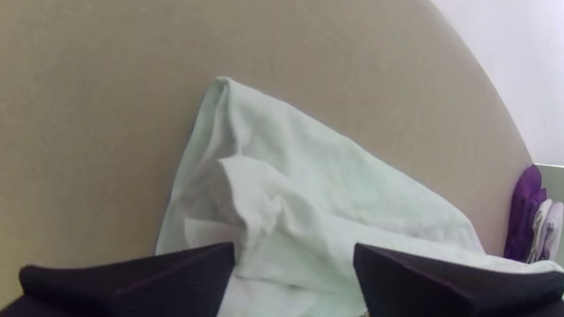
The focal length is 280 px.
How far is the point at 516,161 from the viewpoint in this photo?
1.561 feet

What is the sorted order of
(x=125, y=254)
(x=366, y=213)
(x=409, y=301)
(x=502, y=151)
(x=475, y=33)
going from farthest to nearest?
(x=502, y=151)
(x=475, y=33)
(x=366, y=213)
(x=125, y=254)
(x=409, y=301)

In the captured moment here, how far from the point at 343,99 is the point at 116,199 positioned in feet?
0.575

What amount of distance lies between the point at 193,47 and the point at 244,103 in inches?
1.93

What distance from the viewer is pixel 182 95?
158 mm

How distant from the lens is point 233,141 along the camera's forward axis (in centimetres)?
15.7

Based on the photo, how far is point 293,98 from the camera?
193mm

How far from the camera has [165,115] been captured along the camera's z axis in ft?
0.504

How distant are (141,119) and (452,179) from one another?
1.119 feet

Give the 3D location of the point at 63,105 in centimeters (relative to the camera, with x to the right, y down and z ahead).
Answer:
(-12.5, -3.3, 12.3)

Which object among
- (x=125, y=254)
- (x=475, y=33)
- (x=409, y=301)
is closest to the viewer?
(x=409, y=301)

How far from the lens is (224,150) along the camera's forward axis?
6.19 inches

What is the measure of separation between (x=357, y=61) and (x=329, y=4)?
2.13 inches

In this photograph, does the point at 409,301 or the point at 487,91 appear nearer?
the point at 409,301

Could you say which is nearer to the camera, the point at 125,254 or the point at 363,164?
the point at 125,254

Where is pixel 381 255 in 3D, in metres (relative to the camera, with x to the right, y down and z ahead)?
(0.030, 0.029, 0.079)

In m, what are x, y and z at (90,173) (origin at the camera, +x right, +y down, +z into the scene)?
(-0.109, 0.006, 0.133)

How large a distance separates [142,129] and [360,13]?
0.202 metres

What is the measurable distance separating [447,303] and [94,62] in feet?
0.617

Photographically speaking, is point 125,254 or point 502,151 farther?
point 502,151

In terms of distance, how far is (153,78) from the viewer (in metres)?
0.148

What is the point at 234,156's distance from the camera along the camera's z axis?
5.73 inches

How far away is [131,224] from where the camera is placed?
145 millimetres
